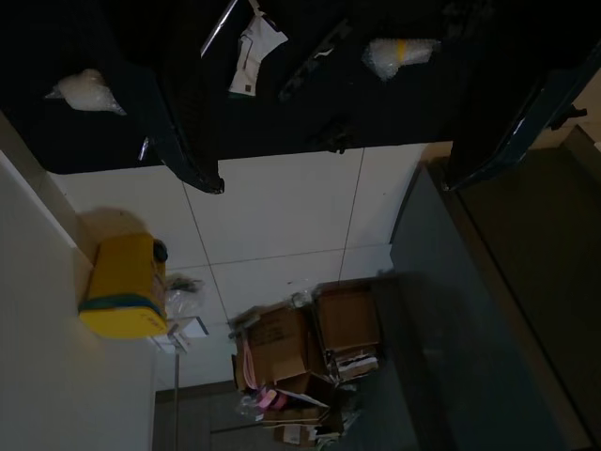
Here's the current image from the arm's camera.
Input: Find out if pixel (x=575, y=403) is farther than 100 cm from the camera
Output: no
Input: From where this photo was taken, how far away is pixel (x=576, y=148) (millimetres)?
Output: 1143 mm
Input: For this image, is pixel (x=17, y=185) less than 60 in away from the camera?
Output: yes
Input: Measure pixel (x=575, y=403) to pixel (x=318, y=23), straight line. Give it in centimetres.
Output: 90.7 cm
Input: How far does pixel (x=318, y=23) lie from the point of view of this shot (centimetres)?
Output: 77.4 cm
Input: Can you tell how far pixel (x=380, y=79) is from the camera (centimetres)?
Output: 89.6 cm
